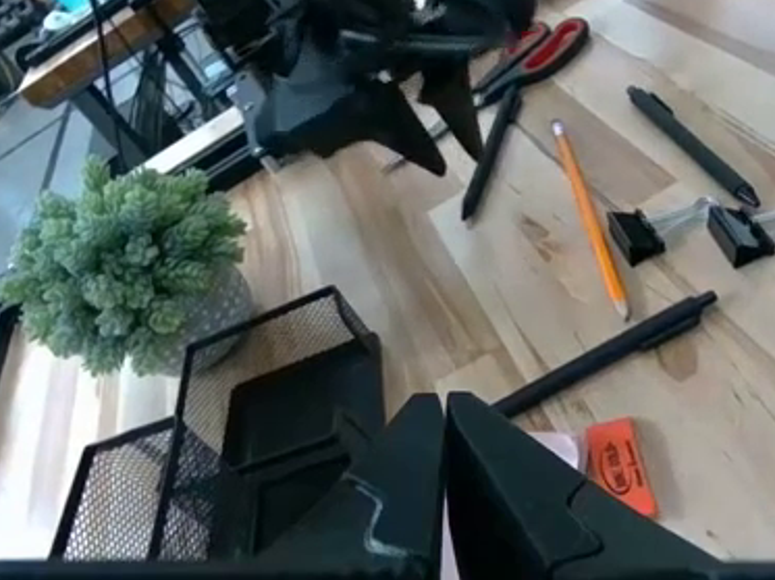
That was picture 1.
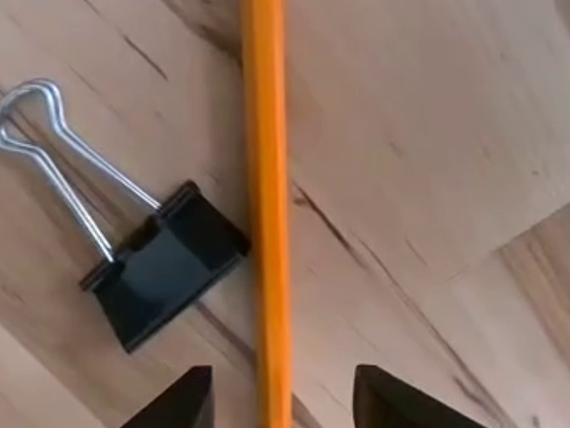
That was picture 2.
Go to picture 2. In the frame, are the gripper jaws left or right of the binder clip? right
